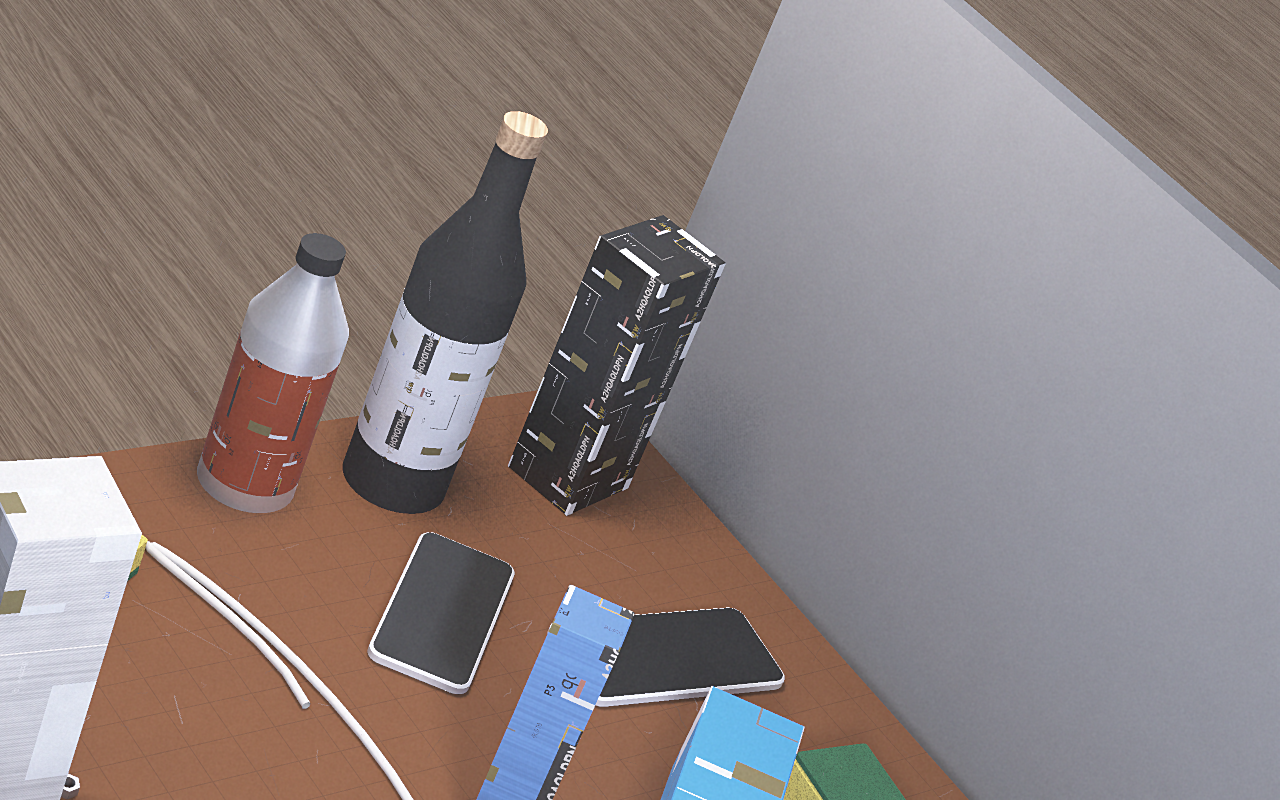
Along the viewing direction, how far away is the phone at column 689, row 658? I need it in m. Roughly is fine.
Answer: 1.8 m
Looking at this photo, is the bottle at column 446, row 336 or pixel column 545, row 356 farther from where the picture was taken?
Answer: pixel column 545, row 356
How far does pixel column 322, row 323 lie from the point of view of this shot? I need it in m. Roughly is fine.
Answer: 1.7 m
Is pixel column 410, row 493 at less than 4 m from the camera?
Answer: yes
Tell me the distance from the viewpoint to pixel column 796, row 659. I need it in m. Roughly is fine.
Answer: 1.8 m
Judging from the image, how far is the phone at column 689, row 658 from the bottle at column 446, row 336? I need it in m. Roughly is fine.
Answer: 0.3 m
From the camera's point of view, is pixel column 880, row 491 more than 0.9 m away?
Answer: yes
